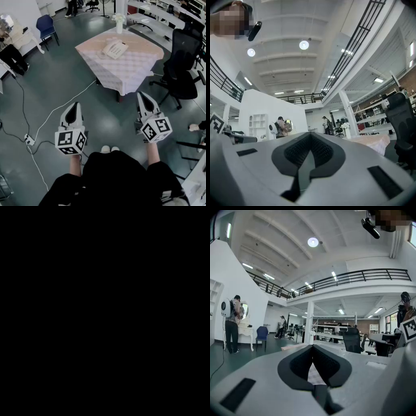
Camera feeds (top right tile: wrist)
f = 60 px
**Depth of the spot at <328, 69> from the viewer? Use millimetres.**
The depth is 4340 millimetres.

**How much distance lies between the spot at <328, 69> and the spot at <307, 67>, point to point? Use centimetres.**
Roughly 199.8 centimetres in a straight line.

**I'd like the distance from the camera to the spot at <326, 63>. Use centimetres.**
About 396.5 centimetres.

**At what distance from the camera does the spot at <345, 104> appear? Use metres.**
2.585 metres, roughly.

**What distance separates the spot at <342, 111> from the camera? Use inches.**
The spot at <342, 111> sits about 232.0 inches away.

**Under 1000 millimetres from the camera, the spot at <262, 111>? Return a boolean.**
false

